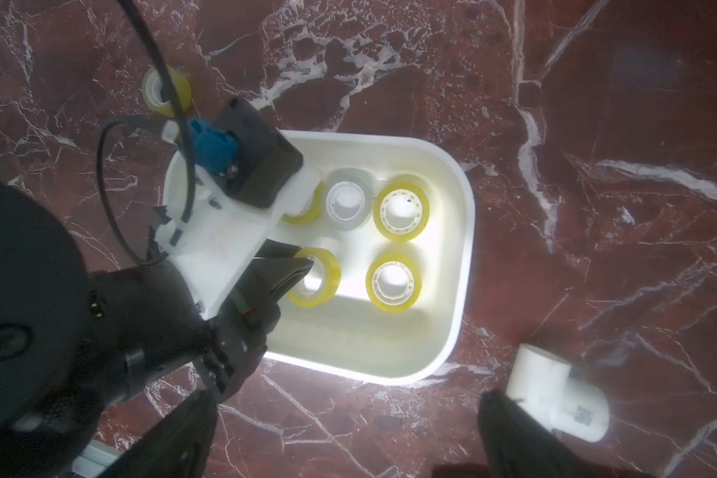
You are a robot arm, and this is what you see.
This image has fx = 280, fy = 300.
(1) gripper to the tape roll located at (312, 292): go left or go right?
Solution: left
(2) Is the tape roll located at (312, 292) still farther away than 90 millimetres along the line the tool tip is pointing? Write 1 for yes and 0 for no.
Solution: 1
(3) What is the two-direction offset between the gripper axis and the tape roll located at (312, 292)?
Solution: left 31 millimetres / down 61 millimetres
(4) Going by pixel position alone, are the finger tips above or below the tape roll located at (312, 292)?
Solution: below
